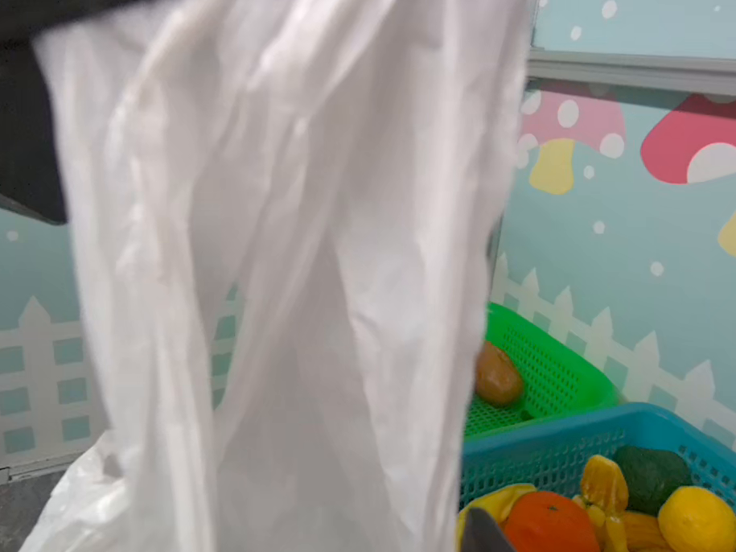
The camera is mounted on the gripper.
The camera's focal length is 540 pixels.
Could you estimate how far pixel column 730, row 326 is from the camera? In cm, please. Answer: The camera is 55.1 cm from pixel column 730, row 326.
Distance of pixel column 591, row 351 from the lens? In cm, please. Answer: It's roughly 69.8 cm from the lens.
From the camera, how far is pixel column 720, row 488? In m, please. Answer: Approximately 0.524 m.
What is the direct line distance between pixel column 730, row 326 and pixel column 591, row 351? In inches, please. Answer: Estimated: 6.7 in.
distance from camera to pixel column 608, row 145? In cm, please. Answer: Pixel column 608, row 145 sits about 64.6 cm away.
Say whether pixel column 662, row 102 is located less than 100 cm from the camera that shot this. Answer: yes
